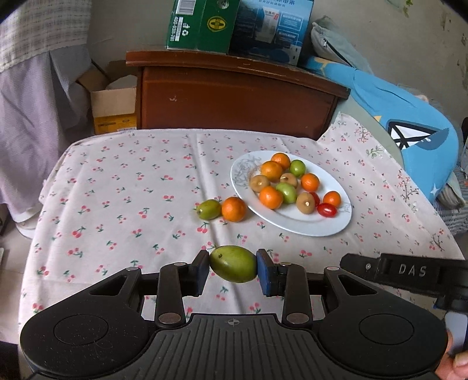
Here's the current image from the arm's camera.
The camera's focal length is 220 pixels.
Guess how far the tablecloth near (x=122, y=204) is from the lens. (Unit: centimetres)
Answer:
Close to 25.8 centimetres.
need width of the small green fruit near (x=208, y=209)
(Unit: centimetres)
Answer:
3.1 centimetres
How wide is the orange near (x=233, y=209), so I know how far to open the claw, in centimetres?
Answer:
3.2 centimetres, roughly.
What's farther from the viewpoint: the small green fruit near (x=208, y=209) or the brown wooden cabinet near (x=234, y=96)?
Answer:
The brown wooden cabinet is further.
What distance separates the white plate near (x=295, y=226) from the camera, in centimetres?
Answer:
About 27.2 centimetres.
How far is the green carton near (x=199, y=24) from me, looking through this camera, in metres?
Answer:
The depth is 0.282 metres.
